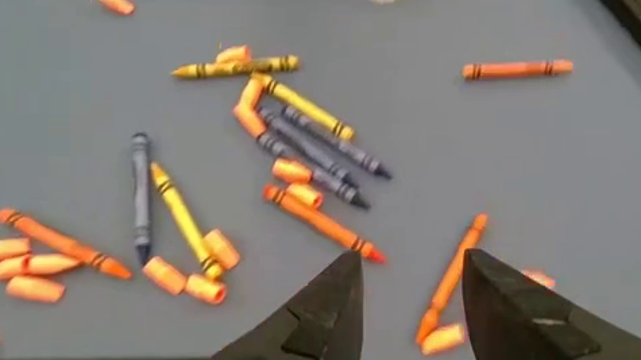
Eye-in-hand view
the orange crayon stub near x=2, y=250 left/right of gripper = Left.
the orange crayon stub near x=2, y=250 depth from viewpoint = 26 centimetres.
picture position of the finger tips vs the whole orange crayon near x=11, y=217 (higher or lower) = Lower.
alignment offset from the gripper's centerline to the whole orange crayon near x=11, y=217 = Left 23 centimetres and down 5 centimetres.
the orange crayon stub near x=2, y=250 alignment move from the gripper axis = Left 23 centimetres and down 6 centimetres.
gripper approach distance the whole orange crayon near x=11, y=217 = 15 centimetres.
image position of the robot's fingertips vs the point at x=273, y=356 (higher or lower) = Higher.
